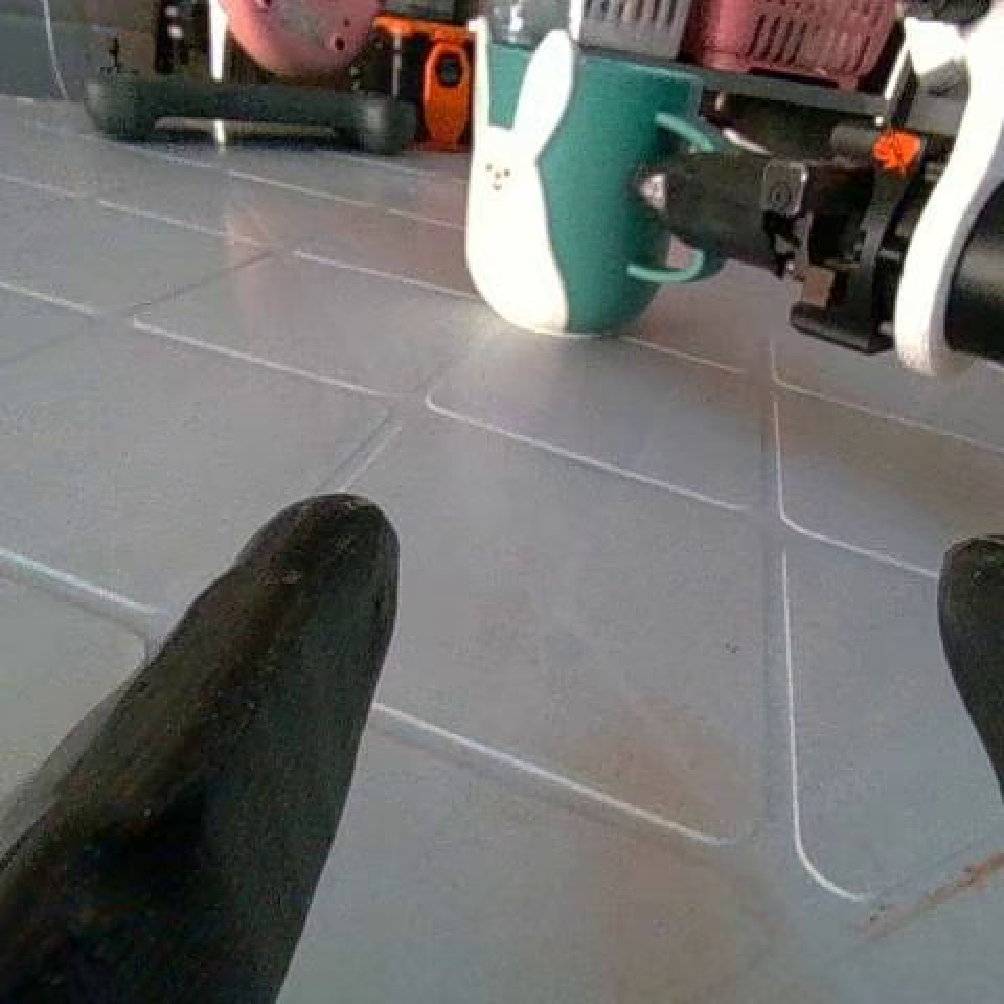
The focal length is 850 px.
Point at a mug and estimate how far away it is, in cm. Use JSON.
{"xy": [567, 249], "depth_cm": 29.8}
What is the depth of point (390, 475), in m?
0.218
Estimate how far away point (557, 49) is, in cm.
26.5
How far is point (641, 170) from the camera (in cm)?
27.7
